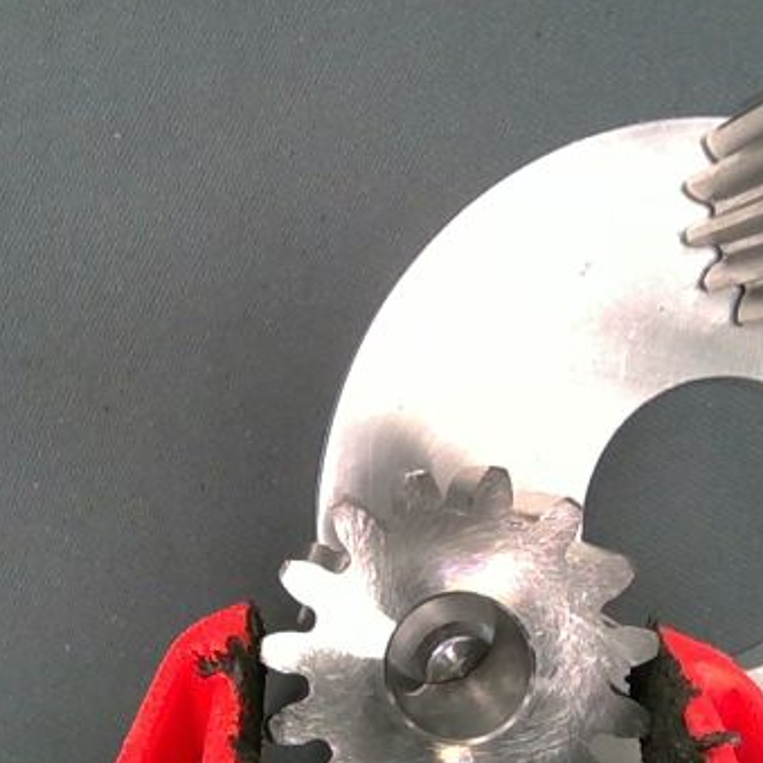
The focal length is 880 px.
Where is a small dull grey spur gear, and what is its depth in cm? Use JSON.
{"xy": [464, 662], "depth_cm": 9.1}
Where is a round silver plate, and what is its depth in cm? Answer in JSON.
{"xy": [554, 311], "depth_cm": 14.5}
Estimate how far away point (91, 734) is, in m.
0.145
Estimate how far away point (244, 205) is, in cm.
14.5
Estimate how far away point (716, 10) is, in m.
0.156
